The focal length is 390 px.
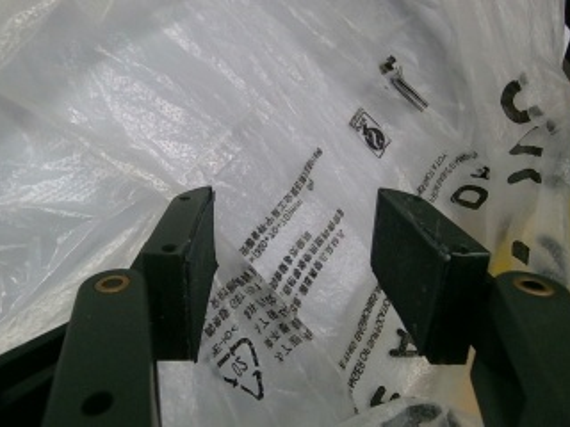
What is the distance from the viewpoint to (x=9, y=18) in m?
0.112

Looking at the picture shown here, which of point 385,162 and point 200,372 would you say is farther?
point 385,162

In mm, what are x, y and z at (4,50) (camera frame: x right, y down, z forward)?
(-85, -49, 110)

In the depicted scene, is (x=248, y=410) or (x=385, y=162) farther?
(x=385, y=162)

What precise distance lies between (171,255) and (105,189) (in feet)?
0.193

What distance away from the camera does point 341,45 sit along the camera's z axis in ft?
0.643

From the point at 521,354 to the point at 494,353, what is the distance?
1.2cm

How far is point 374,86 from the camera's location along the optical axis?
0.201 meters

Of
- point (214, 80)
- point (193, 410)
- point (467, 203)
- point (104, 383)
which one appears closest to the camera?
point (104, 383)

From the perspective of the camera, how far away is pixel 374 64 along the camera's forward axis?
0.205 metres

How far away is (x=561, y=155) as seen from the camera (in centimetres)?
20.5

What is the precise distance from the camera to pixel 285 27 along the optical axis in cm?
17.7

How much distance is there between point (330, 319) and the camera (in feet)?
0.489

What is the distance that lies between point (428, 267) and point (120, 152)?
98 millimetres

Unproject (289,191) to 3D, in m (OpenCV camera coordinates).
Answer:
(0.001, -0.009, 0.156)

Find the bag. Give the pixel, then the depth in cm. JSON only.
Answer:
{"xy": [307, 221], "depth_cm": 15.7}

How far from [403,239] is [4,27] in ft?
0.431

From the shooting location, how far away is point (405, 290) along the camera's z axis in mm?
96
